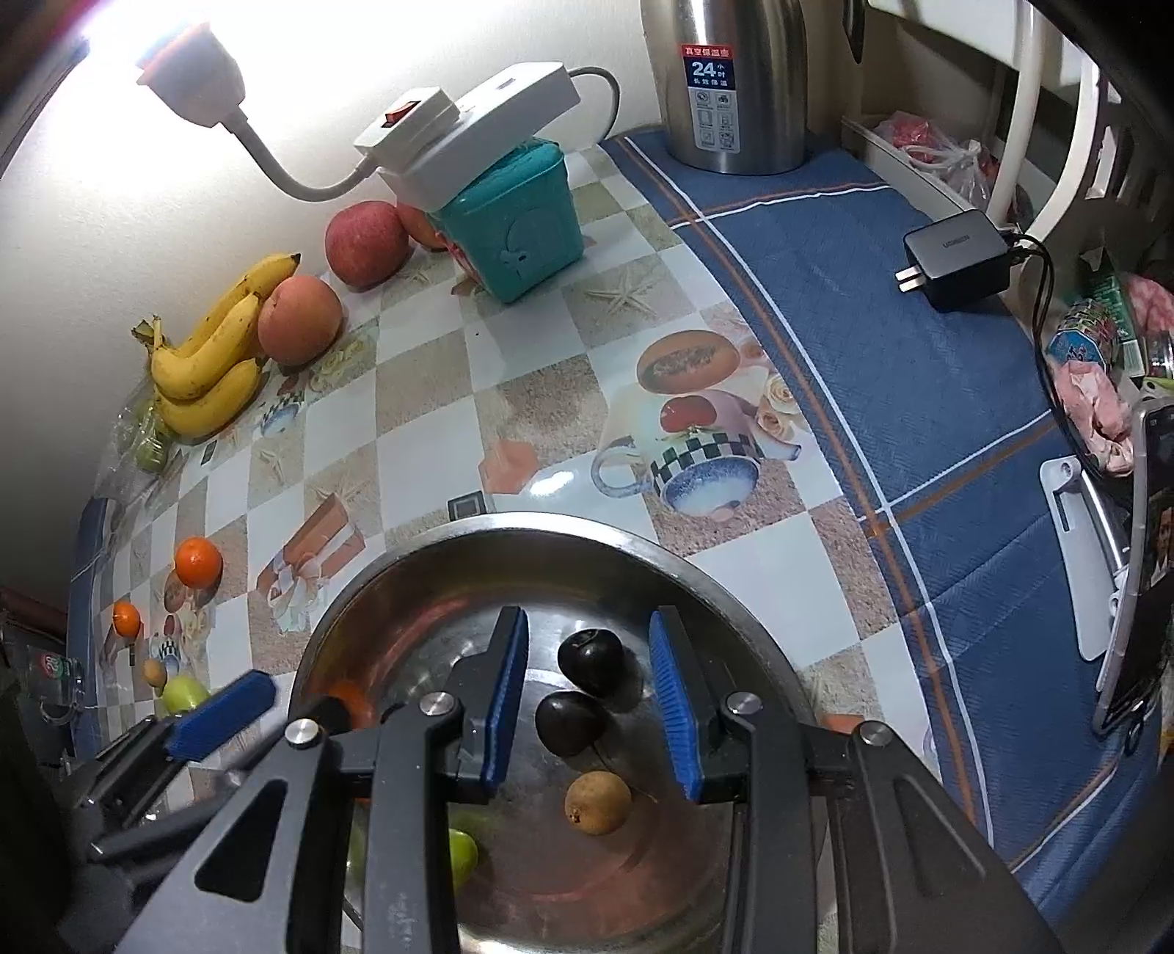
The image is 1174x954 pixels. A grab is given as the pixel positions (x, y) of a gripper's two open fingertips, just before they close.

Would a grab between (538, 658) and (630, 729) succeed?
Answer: Yes

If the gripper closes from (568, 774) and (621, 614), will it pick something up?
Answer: No

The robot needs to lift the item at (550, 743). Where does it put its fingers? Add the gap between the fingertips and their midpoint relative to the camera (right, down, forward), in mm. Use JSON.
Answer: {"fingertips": [[530, 674], [641, 712]], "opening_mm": 49, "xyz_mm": [0, 76, 170]}

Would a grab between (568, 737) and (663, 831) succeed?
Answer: No

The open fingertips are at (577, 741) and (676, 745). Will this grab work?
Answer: No

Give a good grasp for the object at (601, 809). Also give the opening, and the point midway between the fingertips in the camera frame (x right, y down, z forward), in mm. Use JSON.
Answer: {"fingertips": [[528, 782], [683, 806]], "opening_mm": 64, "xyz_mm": [8, 116, 153]}

